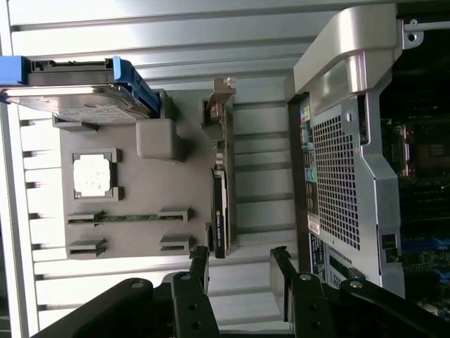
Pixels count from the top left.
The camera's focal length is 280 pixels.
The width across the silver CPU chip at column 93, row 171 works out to 4.8 cm.
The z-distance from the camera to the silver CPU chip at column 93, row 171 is 33.1 cm.
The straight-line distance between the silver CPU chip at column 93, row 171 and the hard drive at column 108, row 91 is 15.2 cm.
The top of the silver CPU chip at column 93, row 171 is 2.5 cm above the work surface.
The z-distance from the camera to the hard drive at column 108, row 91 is 21.0 cm.
